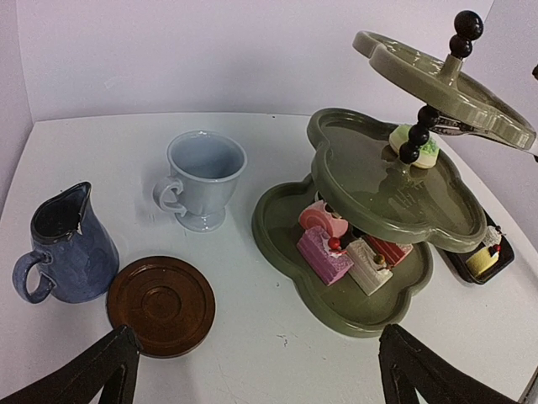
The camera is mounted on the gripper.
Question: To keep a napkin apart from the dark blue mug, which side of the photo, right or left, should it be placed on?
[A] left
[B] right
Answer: B

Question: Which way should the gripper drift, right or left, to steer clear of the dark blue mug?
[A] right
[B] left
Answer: A

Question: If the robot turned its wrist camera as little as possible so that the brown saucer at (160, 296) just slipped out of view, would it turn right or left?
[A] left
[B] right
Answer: B

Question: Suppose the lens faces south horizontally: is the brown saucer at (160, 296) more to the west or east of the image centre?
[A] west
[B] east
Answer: B

